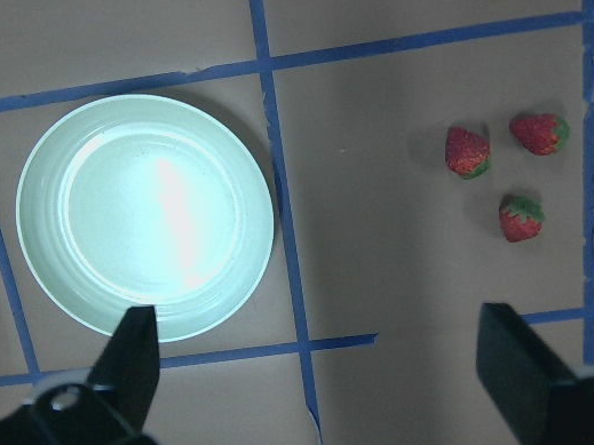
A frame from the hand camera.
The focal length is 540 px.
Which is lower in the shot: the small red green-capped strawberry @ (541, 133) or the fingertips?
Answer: The fingertips.
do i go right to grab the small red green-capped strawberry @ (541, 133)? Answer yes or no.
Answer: Yes.
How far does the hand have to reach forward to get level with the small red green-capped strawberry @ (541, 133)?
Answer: 23.9 cm.
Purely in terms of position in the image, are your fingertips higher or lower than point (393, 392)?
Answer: Higher.
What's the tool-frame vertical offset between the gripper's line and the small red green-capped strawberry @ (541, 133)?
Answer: Up 3.3 cm.
